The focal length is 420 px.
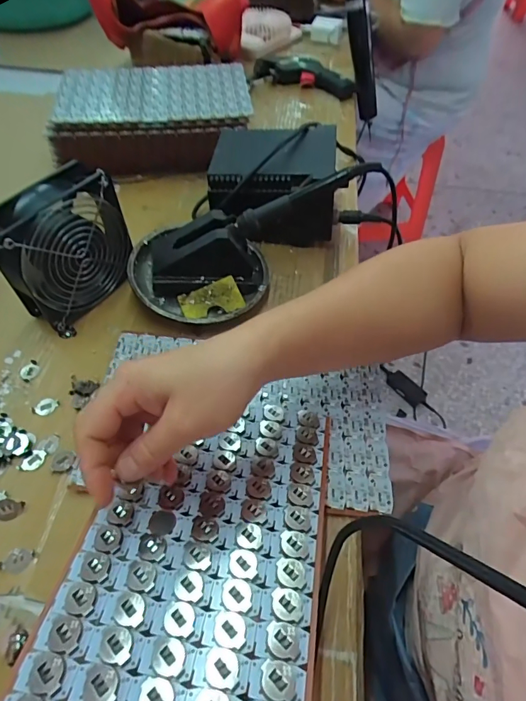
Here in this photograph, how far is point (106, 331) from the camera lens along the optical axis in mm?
422

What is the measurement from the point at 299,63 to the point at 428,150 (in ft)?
2.486

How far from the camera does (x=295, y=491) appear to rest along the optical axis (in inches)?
11.92

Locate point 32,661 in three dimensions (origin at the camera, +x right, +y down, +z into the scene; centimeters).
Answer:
(-12.3, 16.5, 22.3)

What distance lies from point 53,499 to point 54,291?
18.7 cm

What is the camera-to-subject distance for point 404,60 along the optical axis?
1.065 metres

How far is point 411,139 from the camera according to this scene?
1.277 m

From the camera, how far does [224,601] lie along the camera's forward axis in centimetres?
24.6

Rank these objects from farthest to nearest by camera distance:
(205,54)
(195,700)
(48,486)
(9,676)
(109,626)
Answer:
(205,54)
(48,486)
(9,676)
(109,626)
(195,700)

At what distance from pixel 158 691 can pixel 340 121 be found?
0.781 metres

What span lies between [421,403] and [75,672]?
1.200 m

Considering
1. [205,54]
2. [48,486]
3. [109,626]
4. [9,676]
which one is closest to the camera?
[109,626]

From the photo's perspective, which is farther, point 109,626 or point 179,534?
point 179,534

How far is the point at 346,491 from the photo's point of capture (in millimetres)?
329

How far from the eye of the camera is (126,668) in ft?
0.726

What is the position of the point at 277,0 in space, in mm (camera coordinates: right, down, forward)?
(33, -812, 972)

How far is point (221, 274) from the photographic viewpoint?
17.23 inches

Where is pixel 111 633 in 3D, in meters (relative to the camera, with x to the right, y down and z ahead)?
(-0.084, 0.157, 0.232)

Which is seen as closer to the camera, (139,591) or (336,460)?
(139,591)

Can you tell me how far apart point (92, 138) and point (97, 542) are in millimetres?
476

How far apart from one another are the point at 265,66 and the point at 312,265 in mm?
480

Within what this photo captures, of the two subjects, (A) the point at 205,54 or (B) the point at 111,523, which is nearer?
(B) the point at 111,523

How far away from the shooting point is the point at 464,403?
1.304 metres
